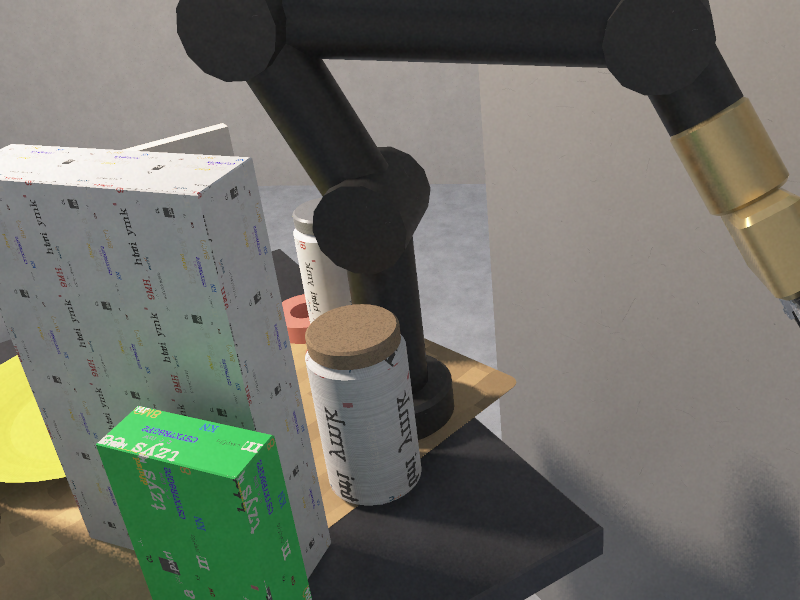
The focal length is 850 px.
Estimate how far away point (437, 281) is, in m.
2.564
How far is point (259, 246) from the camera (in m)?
0.491
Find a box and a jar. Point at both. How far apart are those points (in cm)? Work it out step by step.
Box: pixel (148, 311), depth: about 49.4 cm
Jar: pixel (363, 403), depth: about 59.6 cm
Difference across the image: about 13.7 cm
Depth difference = 59.6 - 49.4 = 10.2 cm
Distance = sqrt(difference across the image^2 + depth difference^2) = sqrt(13.7^2 + 10.2^2) = 17.1 cm
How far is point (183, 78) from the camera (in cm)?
324.4
